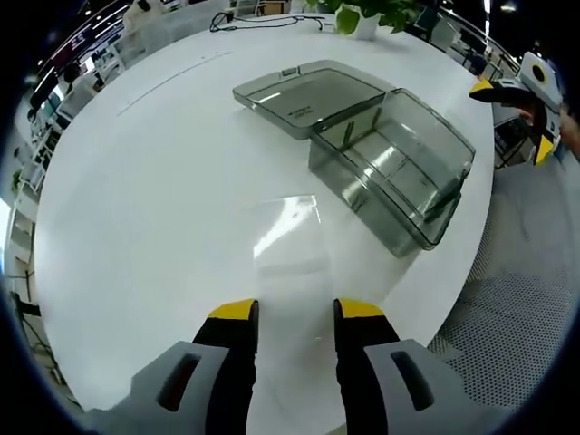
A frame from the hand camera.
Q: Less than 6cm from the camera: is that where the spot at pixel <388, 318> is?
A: no
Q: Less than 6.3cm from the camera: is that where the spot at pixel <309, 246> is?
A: no
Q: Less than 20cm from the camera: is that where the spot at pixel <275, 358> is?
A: yes
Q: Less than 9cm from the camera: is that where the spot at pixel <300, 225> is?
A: no
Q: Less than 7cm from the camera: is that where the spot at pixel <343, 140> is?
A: no
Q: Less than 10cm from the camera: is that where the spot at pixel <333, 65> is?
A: no
